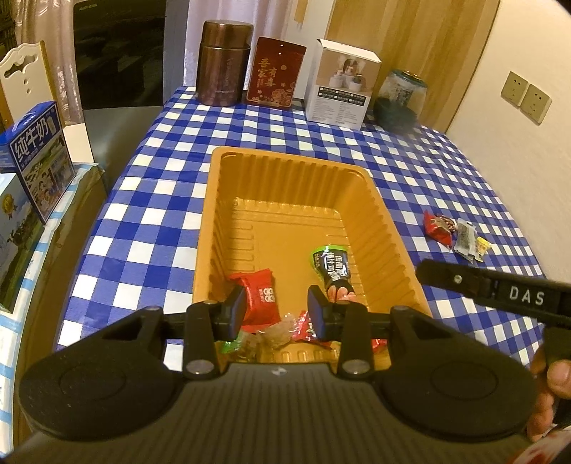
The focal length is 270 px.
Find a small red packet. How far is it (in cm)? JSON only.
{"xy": [262, 313], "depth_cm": 23.5}
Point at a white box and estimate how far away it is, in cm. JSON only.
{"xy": [343, 73], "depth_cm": 49.0}
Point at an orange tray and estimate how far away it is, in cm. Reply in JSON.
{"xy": [272, 207], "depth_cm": 36.3}
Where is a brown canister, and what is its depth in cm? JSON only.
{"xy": [225, 45], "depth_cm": 45.5}
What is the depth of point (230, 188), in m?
0.337
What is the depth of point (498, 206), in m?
0.517
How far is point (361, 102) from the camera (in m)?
0.540
